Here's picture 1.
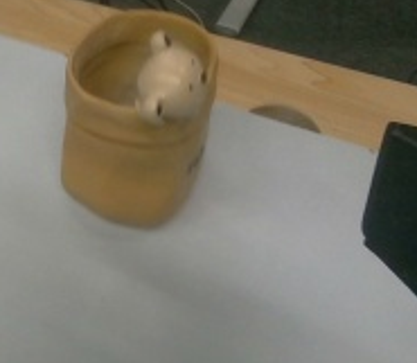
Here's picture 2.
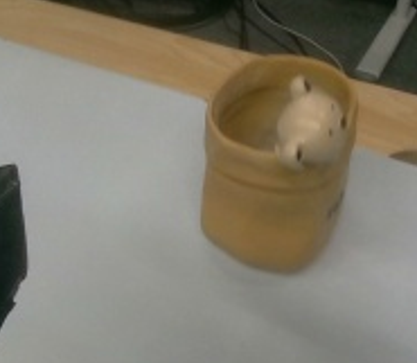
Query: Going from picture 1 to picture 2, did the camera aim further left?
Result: yes
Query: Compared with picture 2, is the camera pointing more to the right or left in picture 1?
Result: right
